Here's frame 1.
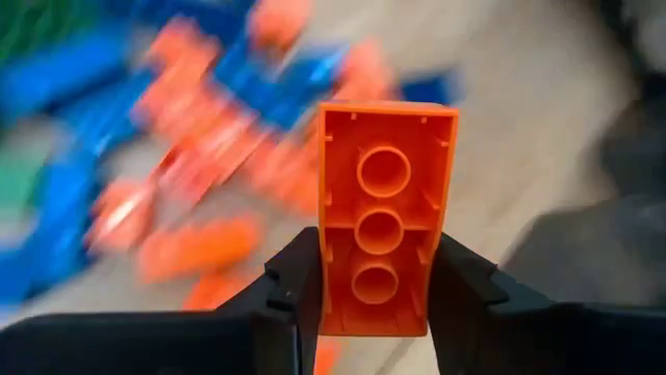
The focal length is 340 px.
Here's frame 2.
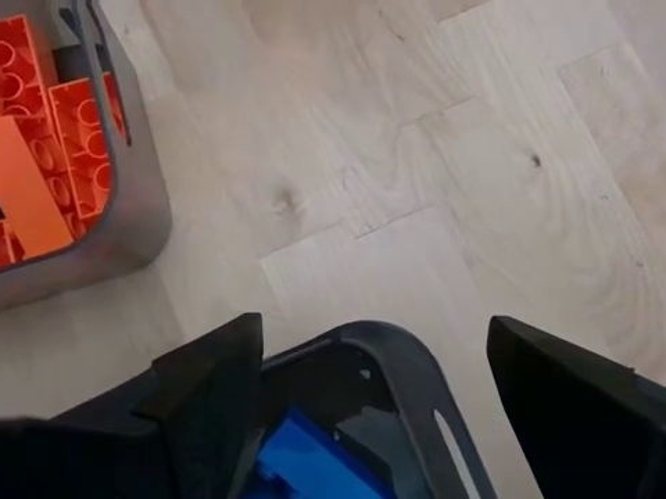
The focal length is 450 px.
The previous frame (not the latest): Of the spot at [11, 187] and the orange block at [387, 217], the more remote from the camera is the spot at [11, 187].
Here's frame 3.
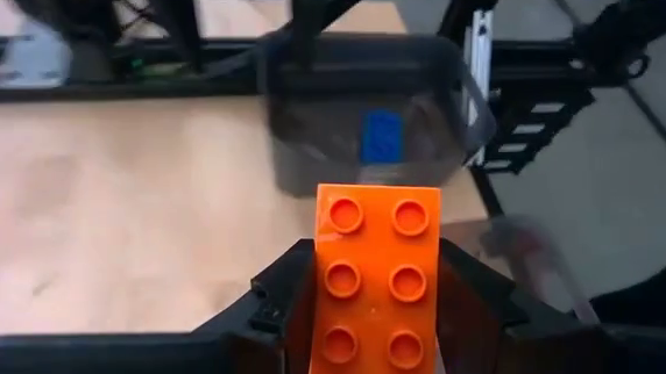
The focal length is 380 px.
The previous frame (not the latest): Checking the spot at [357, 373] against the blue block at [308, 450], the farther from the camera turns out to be the spot at [357, 373].
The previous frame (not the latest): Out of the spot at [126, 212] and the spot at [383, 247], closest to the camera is the spot at [126, 212].
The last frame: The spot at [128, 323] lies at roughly 27.2 centimetres from the camera.
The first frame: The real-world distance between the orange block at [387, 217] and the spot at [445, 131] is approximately 2.7 centimetres.
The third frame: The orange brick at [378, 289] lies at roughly 9.2 centimetres from the camera.
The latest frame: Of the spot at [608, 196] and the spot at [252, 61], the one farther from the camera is the spot at [608, 196].
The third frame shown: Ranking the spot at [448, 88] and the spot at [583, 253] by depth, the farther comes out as the spot at [583, 253].
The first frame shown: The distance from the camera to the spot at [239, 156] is 22.5 centimetres.
